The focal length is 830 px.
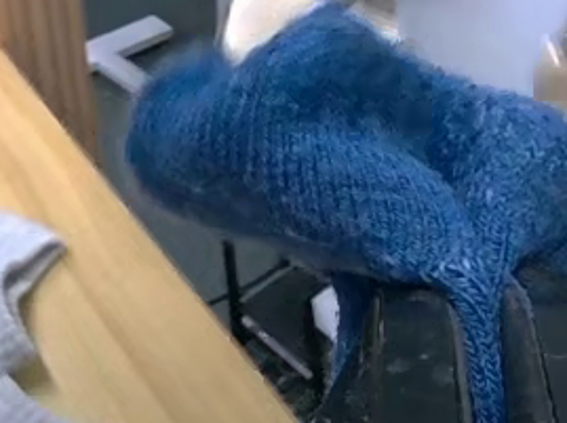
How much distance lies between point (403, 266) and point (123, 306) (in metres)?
0.255

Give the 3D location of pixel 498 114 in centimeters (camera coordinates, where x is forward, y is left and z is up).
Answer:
(10.4, -2.8, 1.3)

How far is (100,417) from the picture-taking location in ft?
0.954

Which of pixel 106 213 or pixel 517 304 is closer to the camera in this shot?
pixel 517 304

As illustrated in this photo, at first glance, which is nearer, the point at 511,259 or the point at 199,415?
the point at 511,259

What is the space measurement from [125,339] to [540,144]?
239mm

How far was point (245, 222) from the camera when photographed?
9.6cm

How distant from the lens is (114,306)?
0.327m

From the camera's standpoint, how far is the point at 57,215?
0.363 metres

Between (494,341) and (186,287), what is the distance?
263 millimetres

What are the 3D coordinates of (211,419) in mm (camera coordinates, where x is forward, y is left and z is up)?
(292, 24, -72)

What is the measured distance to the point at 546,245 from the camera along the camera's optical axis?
0.095m

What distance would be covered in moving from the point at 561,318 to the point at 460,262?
0.040 ft

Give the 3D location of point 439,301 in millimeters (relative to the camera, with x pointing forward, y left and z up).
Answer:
(81, -16, -9)

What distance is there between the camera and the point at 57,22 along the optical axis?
0.476 m

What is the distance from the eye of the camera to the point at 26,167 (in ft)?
1.273

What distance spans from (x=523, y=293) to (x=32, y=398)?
244 mm

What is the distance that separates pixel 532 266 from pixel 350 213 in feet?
0.070

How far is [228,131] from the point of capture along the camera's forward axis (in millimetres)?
94

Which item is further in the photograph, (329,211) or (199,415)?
(199,415)

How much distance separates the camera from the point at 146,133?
0.338 ft
